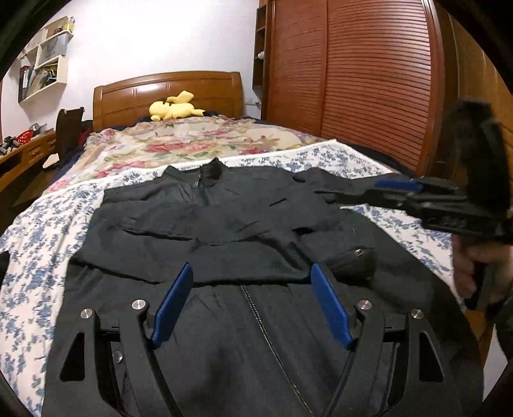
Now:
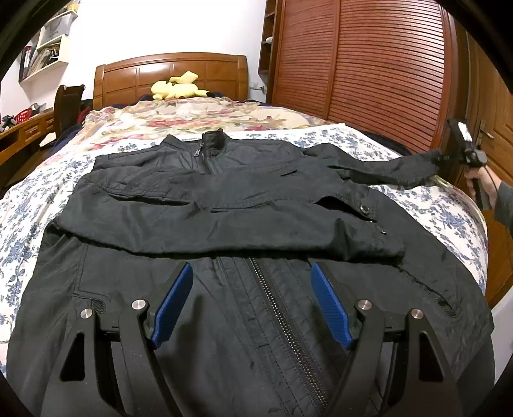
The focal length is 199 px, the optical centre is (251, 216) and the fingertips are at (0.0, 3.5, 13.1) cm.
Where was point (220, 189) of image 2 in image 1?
[218, 222]
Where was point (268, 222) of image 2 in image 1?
[259, 253]
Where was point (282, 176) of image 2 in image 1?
[272, 206]
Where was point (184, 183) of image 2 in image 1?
[187, 218]
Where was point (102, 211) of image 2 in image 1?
[118, 245]
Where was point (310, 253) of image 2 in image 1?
[295, 281]
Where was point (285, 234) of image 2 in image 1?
[274, 264]
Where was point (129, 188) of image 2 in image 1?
[139, 223]
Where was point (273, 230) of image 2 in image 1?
[264, 260]
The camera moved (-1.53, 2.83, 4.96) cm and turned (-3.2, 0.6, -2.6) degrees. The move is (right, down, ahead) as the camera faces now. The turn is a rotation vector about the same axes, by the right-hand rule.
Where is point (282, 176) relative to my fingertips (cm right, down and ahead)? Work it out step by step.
Same point in image 1: (272, 206)
Lens distortion: small
Corrected for the turn = (272, 206) rotated by (3.2, -0.6, 2.6) degrees = (271, 196)
Disparity in y = 196 - 176 = 20 px
Pixels from centre = 196 - 216 = -20 px
Depth = (focal length × move down - pixels from centre × move ahead) / disparity = (199 × 2.83 - (-20) × 4.96) / 20 = (563.17 - (-99.2)) / 20 = 662.37 / 20 = 33.1 cm
Right of the camera ≈ 5.3 cm
Down from the camera ≈ -6.7 cm
Offset = (right, down, depth) - fingertips = (5.3, -6.7, 33.1) - (0.0, 3.5, 13.1) = (5.3, -10.2, 20.0) cm
Between the fingers? no
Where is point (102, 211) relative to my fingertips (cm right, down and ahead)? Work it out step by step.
Same point in image 1: (118, 245)
Lens distortion: too large to triangulate
Estimated depth ≈ 20.8 cm
Right of the camera ≈ -19.7 cm
Down from the camera ≈ -0.7 cm
Offset = (right, down, depth) - fingertips = (-19.7, -0.7, 20.8) - (0.0, 3.5, 13.1) = (-19.7, -4.2, 7.7) cm
Between the fingers? no
